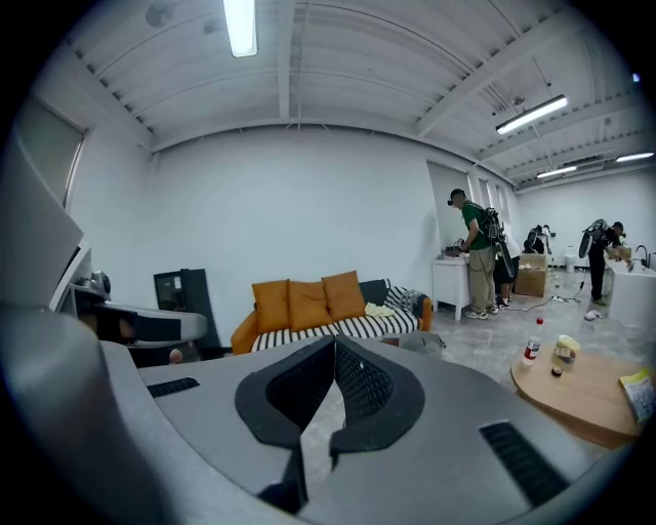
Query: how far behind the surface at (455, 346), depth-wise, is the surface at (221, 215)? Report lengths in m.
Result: 0.25 m
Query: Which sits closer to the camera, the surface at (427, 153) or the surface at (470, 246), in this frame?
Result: the surface at (470, 246)
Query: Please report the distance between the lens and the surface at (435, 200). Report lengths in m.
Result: 2.09 m
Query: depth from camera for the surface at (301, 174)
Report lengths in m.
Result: 1.63 m
